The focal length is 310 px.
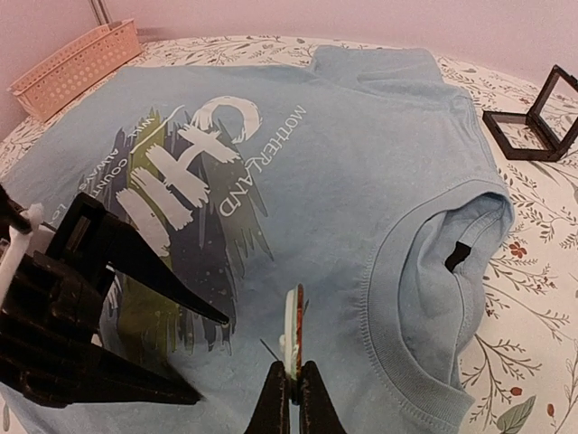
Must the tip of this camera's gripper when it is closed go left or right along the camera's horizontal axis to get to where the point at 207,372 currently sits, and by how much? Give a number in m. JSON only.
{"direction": "left", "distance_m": 0.051}

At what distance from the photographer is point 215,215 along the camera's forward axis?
23.7 cm

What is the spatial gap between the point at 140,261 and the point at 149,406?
9.6cm

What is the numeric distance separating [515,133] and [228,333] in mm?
333

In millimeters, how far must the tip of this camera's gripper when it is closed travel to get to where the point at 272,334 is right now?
83

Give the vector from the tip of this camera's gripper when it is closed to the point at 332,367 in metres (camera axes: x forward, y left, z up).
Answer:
(0.062, -0.022, -0.032)

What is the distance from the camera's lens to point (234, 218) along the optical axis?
0.764 feet

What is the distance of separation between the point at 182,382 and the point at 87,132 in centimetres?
38.3

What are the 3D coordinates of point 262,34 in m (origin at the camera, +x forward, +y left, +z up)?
(0.522, 0.055, 0.346)

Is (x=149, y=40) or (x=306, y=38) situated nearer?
(x=306, y=38)

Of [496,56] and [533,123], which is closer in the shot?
[533,123]

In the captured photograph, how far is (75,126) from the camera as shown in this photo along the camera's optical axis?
394mm

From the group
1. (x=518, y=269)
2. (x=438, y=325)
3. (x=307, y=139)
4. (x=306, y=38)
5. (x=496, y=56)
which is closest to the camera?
(x=438, y=325)

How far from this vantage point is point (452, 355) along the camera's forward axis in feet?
0.471

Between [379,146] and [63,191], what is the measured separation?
0.348 m

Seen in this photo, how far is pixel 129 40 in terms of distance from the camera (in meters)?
0.523

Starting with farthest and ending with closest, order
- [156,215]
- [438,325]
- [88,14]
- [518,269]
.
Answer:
1. [88,14]
2. [156,215]
3. [518,269]
4. [438,325]

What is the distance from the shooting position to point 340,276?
0.191 meters

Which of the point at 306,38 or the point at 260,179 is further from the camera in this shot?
the point at 306,38

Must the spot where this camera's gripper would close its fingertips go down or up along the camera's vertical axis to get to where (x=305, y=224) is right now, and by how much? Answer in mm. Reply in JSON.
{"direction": "up", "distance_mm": 46}

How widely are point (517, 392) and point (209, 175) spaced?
28.6cm

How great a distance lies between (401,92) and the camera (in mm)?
321

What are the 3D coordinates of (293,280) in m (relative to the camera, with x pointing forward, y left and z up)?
(0.194, -0.001, -0.042)

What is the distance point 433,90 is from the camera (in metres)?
0.318

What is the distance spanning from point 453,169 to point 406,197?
5.3 centimetres

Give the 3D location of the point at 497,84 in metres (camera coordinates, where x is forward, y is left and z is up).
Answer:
(0.328, -0.279, 0.177)

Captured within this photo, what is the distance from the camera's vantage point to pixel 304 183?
0.247 meters
